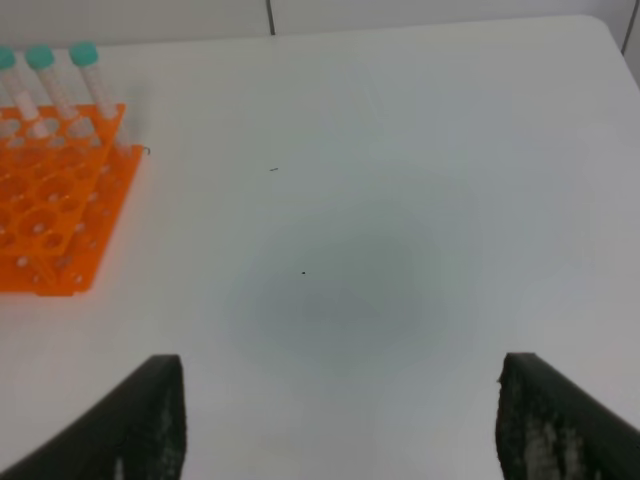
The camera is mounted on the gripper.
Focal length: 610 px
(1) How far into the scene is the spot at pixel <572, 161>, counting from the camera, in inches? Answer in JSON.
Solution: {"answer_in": 20.3}
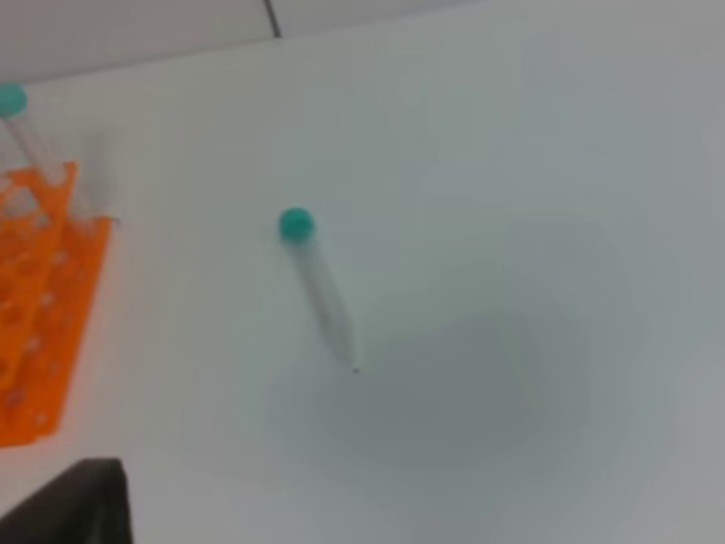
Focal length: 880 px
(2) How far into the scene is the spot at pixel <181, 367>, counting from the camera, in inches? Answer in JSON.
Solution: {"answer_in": 19.4}
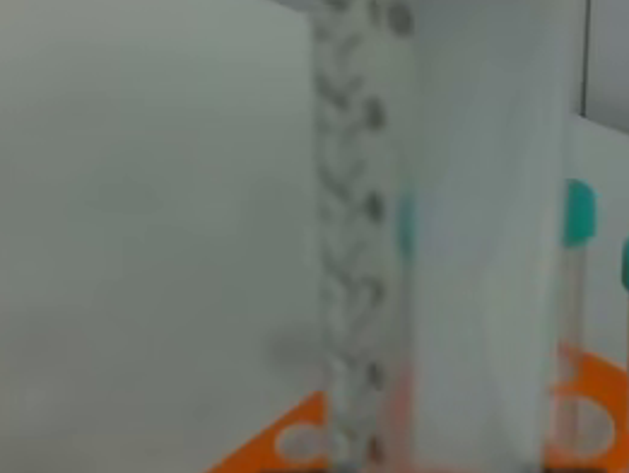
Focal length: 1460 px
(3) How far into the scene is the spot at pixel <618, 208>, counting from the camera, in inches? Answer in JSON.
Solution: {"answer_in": 23.9}
